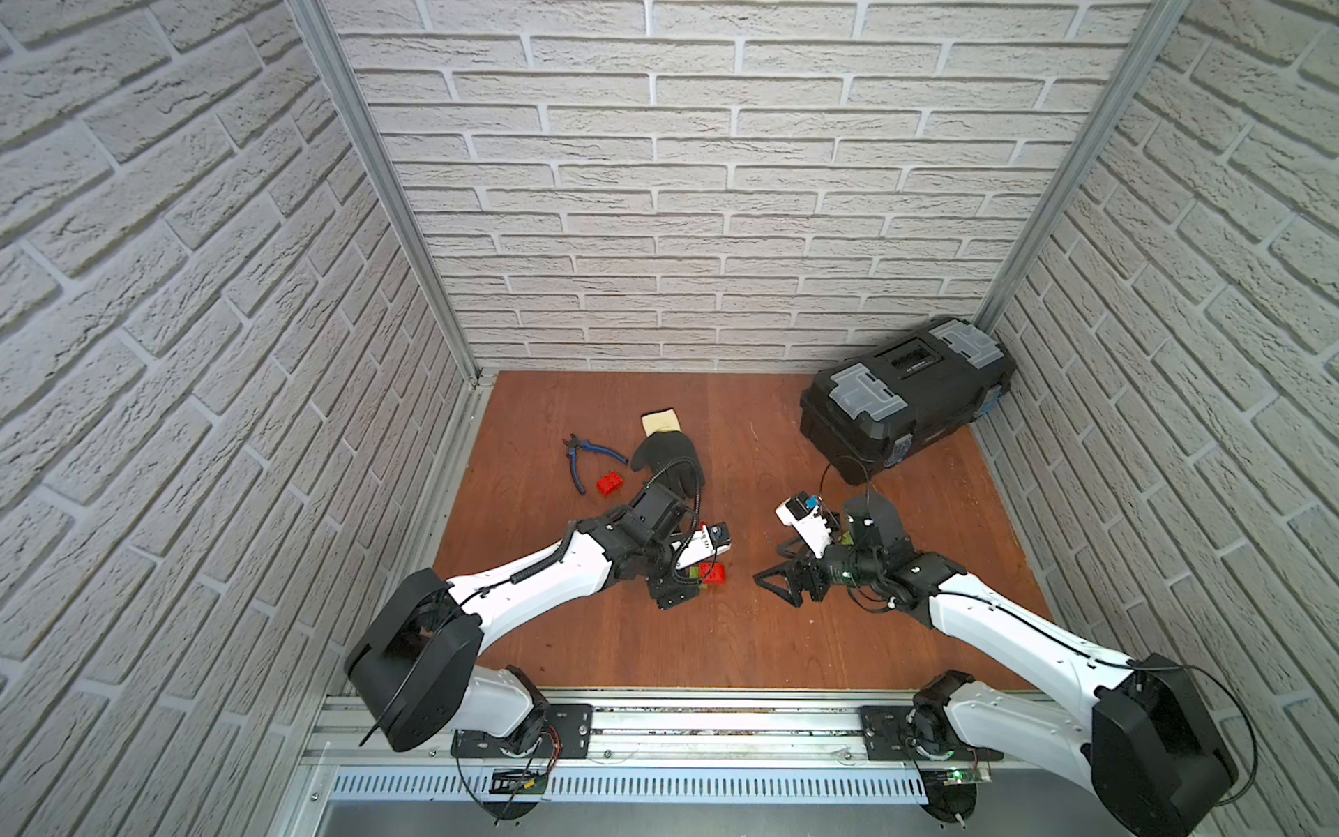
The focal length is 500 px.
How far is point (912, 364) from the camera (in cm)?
100.5
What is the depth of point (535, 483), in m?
1.039
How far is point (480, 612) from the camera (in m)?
0.454
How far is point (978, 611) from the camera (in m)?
0.546
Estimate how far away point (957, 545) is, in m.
0.962
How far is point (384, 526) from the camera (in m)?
0.926
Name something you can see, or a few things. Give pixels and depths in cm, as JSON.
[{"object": "black plastic toolbox", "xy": [868, 411], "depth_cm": 92.5}, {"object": "blue handled pliers", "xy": [574, 445], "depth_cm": 107.5}, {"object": "red curved lego brick", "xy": [611, 482], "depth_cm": 101.4}]
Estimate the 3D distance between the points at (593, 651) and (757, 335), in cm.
75.4
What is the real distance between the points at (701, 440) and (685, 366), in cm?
23.7
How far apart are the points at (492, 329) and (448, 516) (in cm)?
44.4
